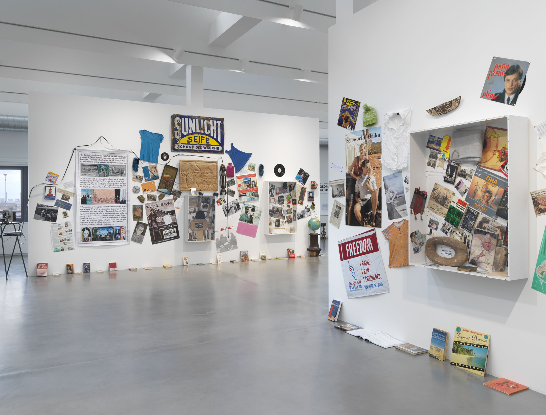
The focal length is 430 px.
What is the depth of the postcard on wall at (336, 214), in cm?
470.7
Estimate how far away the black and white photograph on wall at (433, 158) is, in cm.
364.1
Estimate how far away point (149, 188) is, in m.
8.289
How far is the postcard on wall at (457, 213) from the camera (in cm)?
343.4
